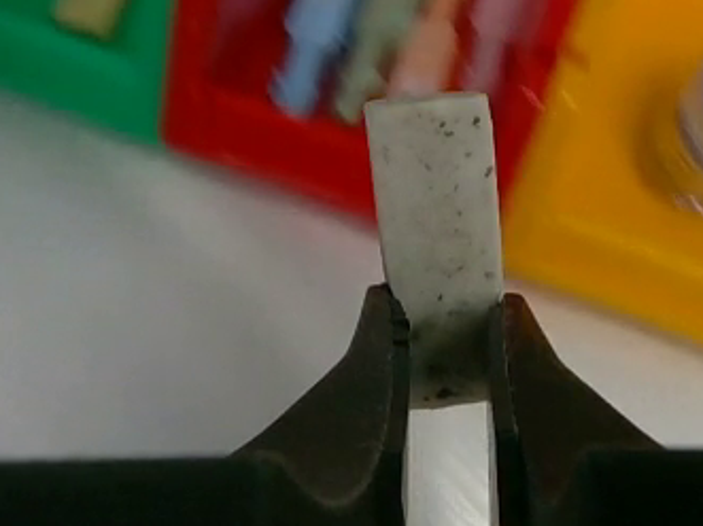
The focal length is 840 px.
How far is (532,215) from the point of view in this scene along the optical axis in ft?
0.866

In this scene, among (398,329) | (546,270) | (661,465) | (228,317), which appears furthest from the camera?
(228,317)

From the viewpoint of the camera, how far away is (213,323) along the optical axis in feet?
1.020

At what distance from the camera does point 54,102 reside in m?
0.302

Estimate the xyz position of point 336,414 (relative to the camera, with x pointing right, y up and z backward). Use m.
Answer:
(-0.001, -0.016, -0.094)

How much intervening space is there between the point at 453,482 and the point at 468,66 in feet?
0.507

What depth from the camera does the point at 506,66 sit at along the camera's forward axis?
1.027 ft

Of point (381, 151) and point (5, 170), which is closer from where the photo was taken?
point (381, 151)

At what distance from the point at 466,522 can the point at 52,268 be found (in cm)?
17.2

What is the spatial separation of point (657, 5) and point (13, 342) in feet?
0.929

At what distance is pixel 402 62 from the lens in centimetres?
31.5

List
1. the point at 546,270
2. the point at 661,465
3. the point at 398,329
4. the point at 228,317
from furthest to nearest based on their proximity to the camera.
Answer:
the point at 228,317 → the point at 546,270 → the point at 398,329 → the point at 661,465

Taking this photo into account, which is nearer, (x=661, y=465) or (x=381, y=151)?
(x=661, y=465)

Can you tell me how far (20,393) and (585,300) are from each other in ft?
0.662

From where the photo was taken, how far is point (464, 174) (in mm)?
133

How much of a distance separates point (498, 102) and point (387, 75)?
1.72 inches

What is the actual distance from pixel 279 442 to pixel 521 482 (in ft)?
0.081

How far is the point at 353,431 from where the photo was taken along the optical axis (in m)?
0.089

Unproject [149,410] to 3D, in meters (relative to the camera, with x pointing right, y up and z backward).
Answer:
(-0.068, -0.050, -0.304)

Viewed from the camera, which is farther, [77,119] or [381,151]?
[77,119]

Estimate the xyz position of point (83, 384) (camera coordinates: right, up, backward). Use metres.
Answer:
(-0.091, -0.041, -0.307)

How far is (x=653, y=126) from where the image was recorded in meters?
0.322

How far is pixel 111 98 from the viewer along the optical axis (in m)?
0.294
